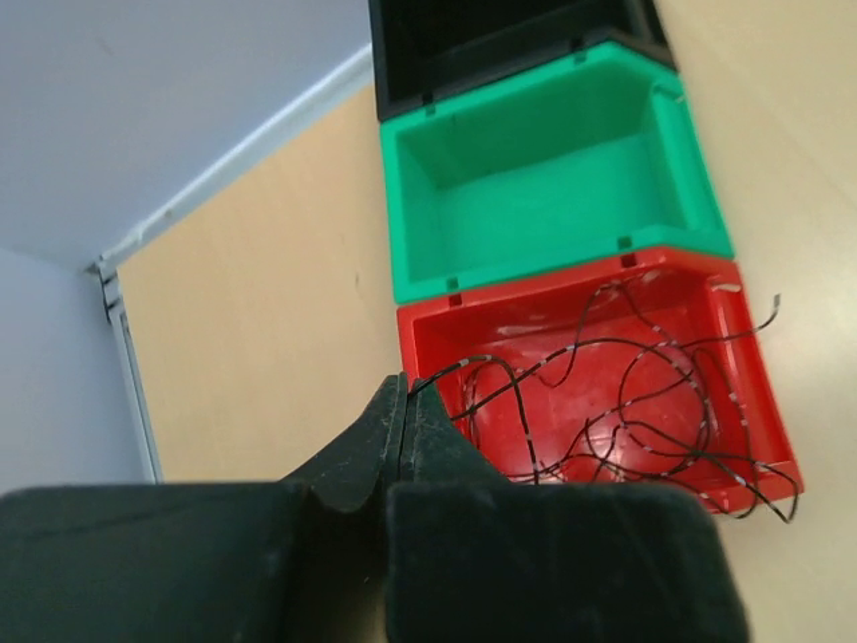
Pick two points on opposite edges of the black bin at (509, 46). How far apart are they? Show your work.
Real size ≈ 17.6 cm
Edges: (376, 60), (664, 40)
Size in pixels = √((664 − 376)² + (60 − 40)²) = 289 px
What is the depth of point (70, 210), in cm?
47.4
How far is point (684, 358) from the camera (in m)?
0.300
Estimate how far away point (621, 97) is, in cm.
30.1
